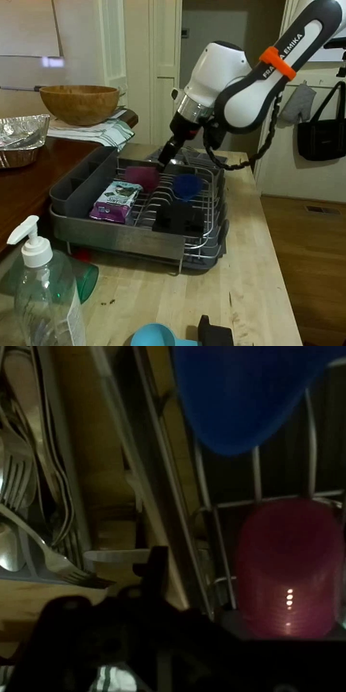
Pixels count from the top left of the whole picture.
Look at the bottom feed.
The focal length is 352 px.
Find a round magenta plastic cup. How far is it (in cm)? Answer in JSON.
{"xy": [291, 567], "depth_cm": 18.7}
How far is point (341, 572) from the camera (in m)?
0.202
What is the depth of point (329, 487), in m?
0.258
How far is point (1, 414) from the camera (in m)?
0.248
